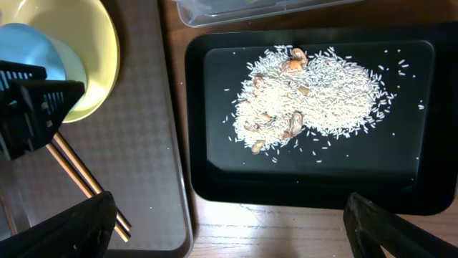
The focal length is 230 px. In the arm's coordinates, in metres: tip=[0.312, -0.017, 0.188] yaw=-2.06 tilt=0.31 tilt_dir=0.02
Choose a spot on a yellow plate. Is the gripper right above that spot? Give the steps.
Yellow plate: pixel (72, 20)
Spot straight below the gripper: (252, 132)
Gap right in the image ≈ -0.233 m
Gap up in the image ≈ 0.139 m
Image right, in the arm's axes = (cos(yaw), sin(yaw)) = (cos(-2.06), sin(-2.06)) = (-0.470, -0.883)
Image up, in the arm's axes = (-sin(yaw), cos(yaw)) = (0.883, -0.470)
Move = gap right × image right + gap up × image up = -0.233 × (-0.470, -0.883) + 0.139 × (0.883, -0.470) = (0.232, 0.140) m
New position = tip + move = (0.312, -0.017) + (0.232, 0.140) = (0.544, 0.123) m
Length of the move = √(0.232² + 0.140²) = 0.271 m
Lined up (within 0.02 m)? 0.271 ≥ 0.02, so no
